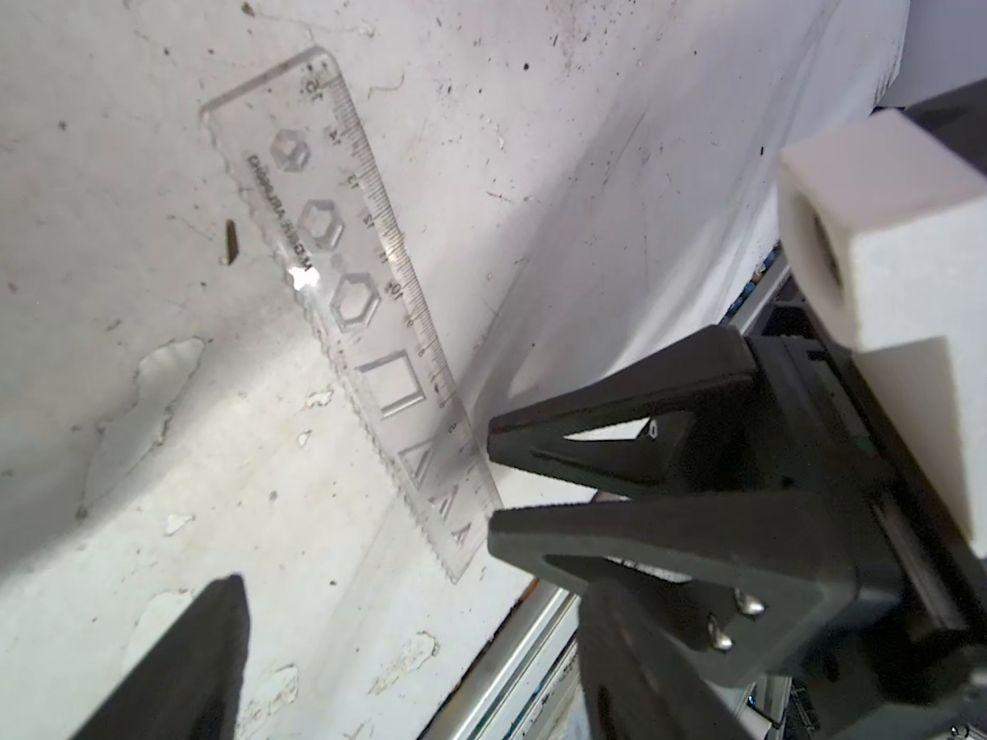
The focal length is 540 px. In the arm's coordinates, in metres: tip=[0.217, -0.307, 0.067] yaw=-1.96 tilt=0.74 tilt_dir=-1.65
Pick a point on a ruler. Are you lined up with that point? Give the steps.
Ruler: pixel (285, 131)
Spot straight below the gripper: (284, 481)
Offset right in the image ≈ 0.004 m
Offset up in the image ≈ 0.076 m
Image right, in the arm's axes = (cos(yaw), sin(yaw)) = (cos(-1.96), sin(-1.96)) = (-0.379, -0.925)
Image up, in the arm's axes = (-sin(yaw), cos(yaw)) = (0.925, -0.379)
Move = offset right · image right + offset up · image up = 0.004 · (-0.379, -0.925) + 0.076 · (0.925, -0.379) = (0.069, -0.033) m
Target = tip + move = (0.217, -0.307) + (0.069, -0.033) = (0.286, -0.340) m
Length of the move = √(0.069² + (-0.033)²) = 0.076 m
Lined up (within 0.02 m)? 0.076 ≥ 0.02, so no
